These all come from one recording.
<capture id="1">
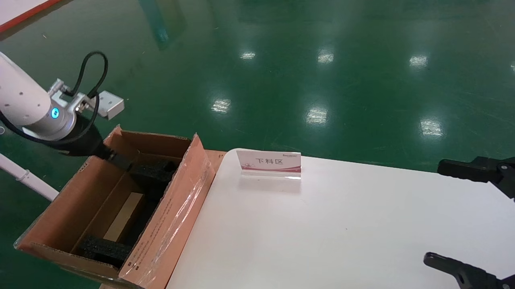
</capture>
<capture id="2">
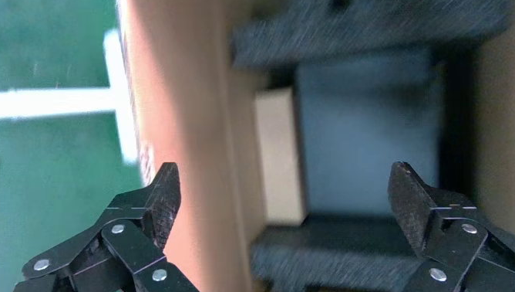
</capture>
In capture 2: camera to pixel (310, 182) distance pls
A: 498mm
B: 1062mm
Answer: A
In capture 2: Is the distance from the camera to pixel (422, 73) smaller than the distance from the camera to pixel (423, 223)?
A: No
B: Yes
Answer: A
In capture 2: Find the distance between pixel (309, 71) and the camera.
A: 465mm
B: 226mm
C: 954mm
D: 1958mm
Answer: A
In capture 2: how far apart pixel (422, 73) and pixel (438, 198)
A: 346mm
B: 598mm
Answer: A
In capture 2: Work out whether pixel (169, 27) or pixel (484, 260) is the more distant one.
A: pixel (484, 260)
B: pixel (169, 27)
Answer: B
